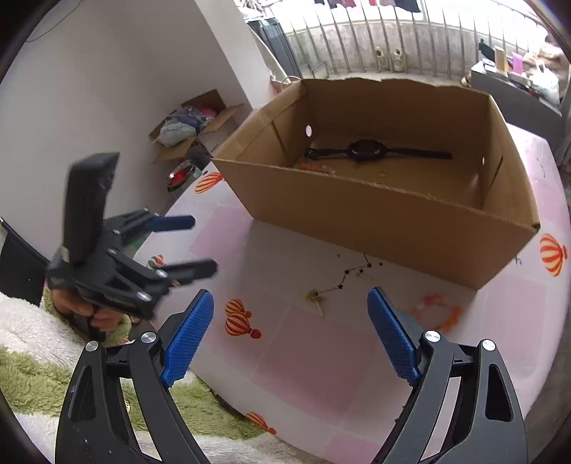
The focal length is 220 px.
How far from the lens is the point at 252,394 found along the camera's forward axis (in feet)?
0.593

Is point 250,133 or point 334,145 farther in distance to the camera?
point 334,145

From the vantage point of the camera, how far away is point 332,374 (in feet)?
0.568

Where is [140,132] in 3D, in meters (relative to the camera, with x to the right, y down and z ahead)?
(-1.015, -0.696, 1.083)

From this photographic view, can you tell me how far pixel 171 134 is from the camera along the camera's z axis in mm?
1015

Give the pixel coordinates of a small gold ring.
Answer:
(382,174)

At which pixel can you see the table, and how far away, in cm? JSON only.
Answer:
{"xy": [321, 357], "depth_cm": 18.6}

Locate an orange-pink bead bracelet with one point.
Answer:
(439, 307)

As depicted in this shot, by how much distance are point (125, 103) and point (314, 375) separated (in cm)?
163.7

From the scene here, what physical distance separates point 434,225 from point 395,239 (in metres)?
0.046

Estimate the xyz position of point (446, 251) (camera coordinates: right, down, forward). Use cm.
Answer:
(12.3, 1.2, 14.1)

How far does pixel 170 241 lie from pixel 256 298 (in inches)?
8.89

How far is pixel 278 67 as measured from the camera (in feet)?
3.806

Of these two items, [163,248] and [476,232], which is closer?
[476,232]

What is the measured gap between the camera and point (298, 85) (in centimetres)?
29.6

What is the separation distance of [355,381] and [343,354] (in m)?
0.030

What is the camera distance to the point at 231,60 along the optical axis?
84.4cm

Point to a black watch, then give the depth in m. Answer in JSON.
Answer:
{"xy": [367, 152], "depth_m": 0.295}

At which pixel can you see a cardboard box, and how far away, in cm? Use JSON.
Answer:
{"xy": [392, 214], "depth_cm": 14.5}

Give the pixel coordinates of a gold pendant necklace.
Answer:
(317, 298)

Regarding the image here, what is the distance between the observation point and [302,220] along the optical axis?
233mm

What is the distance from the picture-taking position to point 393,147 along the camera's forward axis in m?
0.303
